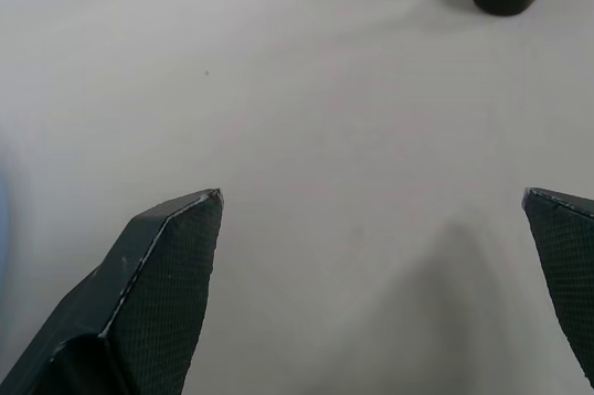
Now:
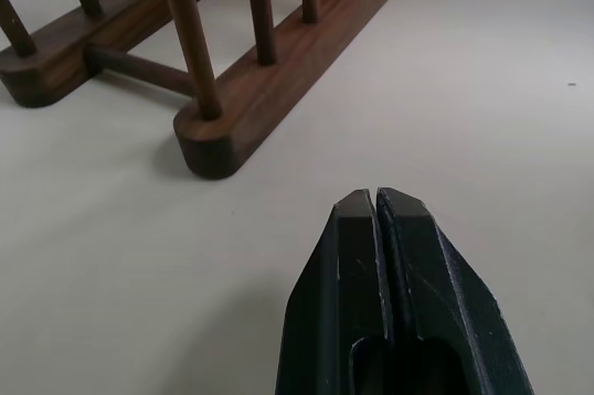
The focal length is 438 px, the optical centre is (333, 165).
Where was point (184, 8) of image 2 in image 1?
out of view
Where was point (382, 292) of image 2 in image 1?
on the gripper
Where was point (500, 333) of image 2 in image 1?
on the gripper
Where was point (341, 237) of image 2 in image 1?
on the gripper
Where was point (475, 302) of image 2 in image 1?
on the gripper
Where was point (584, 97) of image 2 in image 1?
out of view
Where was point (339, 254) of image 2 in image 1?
on the gripper
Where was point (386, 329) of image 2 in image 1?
on the gripper
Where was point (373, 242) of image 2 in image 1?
on the gripper
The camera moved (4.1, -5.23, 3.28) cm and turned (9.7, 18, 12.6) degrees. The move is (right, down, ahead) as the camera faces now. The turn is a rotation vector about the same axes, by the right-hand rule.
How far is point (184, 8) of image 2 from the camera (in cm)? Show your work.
Match in image 1: out of view, so can't triangulate
Depth ≈ 13.2 cm
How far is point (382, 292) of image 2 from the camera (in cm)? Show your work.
Match in image 1: it moves with the camera, so can't triangulate
Depth ≈ 6.4 cm
